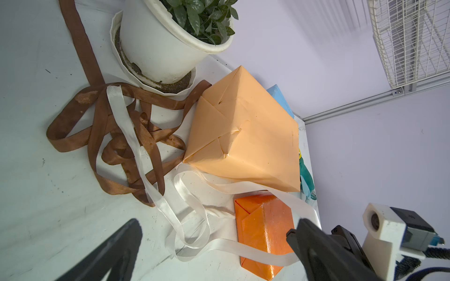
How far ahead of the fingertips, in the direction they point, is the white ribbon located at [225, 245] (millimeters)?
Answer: Looks like 140 mm.
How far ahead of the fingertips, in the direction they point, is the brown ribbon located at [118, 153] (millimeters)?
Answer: Looks like 133 mm.
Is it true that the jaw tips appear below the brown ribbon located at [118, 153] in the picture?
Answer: Yes.
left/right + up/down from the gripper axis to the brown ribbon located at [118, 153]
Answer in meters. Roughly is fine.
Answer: The gripper should go 0.15 m to the left and 0.03 m down.
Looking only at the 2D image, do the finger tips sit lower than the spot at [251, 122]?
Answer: Yes.
